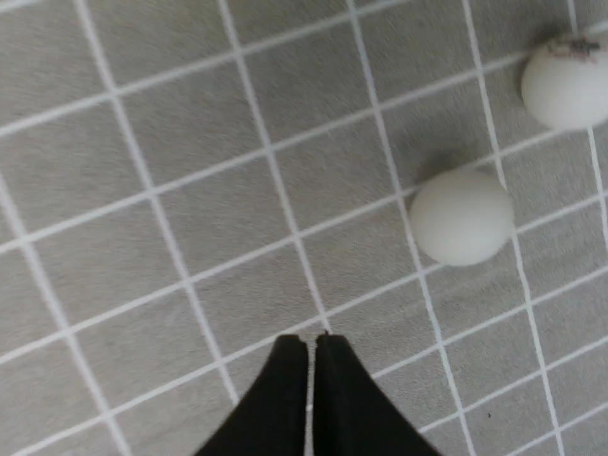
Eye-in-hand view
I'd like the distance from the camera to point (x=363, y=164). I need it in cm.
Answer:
It's about 24.0 cm away.
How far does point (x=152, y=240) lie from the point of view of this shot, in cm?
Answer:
Roughly 22.3 cm from the viewpoint.
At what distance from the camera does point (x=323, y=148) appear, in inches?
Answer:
About 9.2 in.
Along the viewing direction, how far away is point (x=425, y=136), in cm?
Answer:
Looks like 24.5 cm.
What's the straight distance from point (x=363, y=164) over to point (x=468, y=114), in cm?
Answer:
I get 5.2 cm.
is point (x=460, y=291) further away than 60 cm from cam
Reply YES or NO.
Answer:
NO
